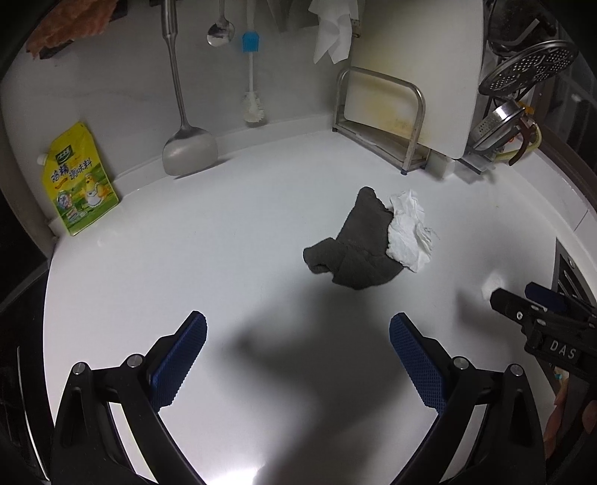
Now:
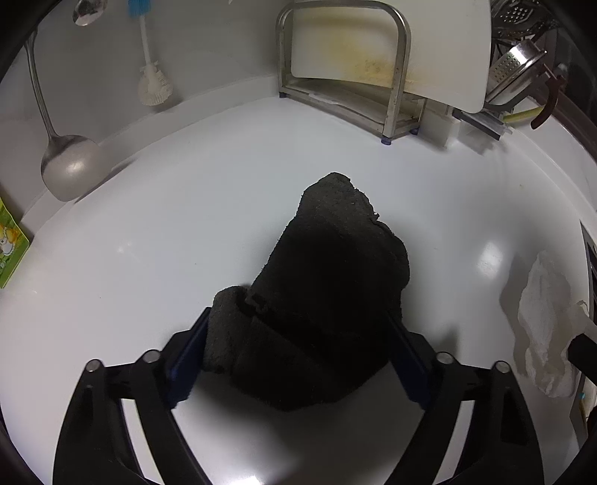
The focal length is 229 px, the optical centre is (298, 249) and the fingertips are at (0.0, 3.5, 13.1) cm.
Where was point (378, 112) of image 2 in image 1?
[400, 152]
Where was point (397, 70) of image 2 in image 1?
[414, 129]
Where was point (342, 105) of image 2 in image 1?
[377, 145]
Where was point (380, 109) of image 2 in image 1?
[401, 150]
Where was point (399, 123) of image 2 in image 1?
[413, 161]
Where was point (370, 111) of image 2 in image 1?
[395, 151]
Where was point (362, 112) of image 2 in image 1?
[390, 151]
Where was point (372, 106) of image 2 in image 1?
[396, 147]
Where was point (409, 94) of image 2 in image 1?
[420, 145]
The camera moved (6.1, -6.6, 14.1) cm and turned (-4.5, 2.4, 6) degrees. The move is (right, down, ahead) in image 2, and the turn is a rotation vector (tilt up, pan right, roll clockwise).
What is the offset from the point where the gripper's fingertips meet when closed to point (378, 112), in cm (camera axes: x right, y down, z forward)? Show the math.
Same point in image 1: (400, 152)
Lens distortion: too large to triangulate
Estimated depth: about 22.4 cm
Right of the camera: about 9.5 cm
Down from the camera: about -16.3 cm
Offset = (right, down, depth) - fingertips = (9.5, -16.3, 22.4) - (0.0, 3.5, 13.1) = (9.5, -19.8, 9.3) cm
Between the fingers? no
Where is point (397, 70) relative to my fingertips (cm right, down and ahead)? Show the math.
Same point in image 1: (414, 129)
Lens distortion: too large to triangulate
Estimated depth: about 15.8 cm
Right of the camera: about 9.7 cm
Down from the camera: about -17.6 cm
Offset = (right, down, depth) - fingertips = (9.7, -17.6, 15.8) - (0.0, 3.5, 13.1) = (9.7, -21.1, 2.7) cm
Between the fingers? no
